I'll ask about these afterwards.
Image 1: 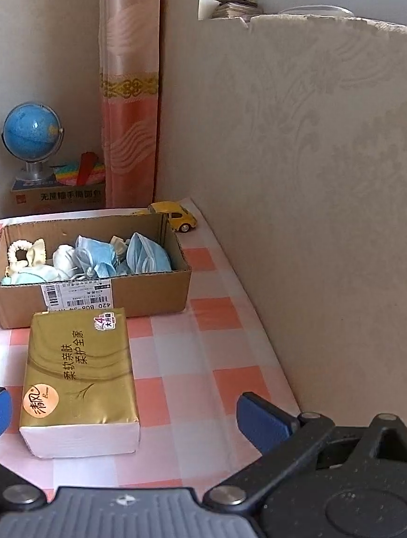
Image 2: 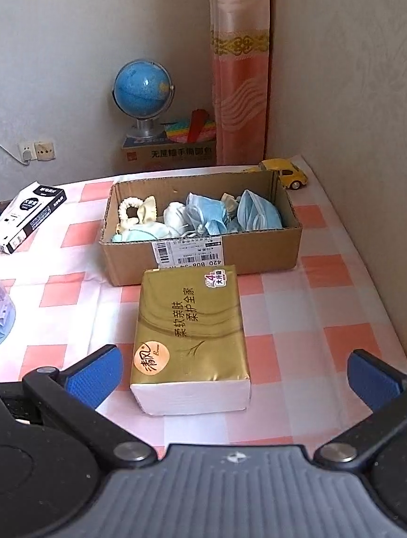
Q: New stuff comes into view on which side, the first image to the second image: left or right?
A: Left
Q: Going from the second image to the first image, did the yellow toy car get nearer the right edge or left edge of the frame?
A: Left edge
